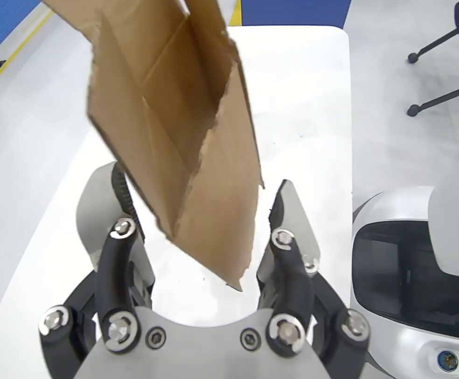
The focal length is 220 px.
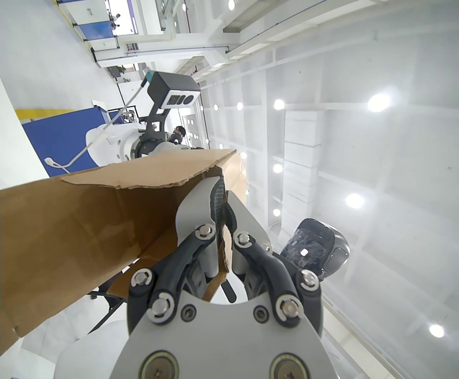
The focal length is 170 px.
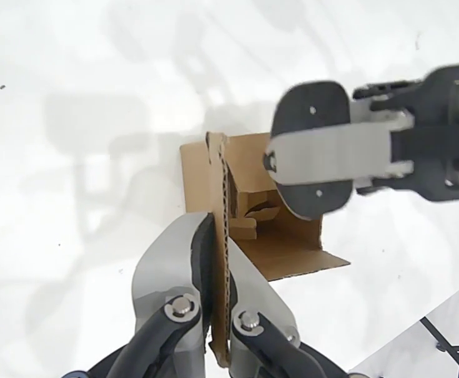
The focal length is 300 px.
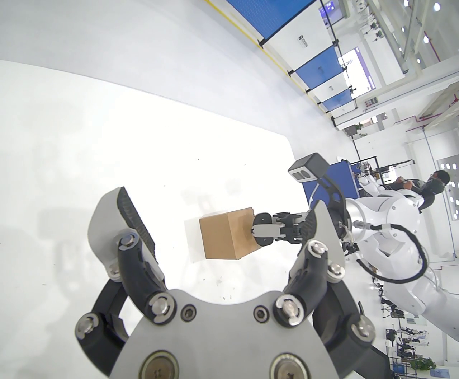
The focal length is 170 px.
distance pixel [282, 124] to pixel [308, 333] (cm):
328.0
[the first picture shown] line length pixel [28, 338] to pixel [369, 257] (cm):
91.7
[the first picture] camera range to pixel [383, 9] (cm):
166.9
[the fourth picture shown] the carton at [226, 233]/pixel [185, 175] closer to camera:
carton at [226, 233]
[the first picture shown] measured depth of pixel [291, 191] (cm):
11.8
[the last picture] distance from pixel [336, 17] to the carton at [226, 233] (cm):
647.5
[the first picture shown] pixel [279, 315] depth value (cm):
6.6
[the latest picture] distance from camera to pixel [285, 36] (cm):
297.8
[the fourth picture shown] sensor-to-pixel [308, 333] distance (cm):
5.4
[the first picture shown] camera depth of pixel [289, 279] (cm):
7.9
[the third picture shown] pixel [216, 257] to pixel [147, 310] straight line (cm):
3.1
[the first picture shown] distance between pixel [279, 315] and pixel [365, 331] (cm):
3.2
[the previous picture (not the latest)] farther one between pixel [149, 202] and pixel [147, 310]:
pixel [149, 202]
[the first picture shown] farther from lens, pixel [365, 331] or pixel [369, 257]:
pixel [369, 257]
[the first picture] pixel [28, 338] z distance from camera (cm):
33.1
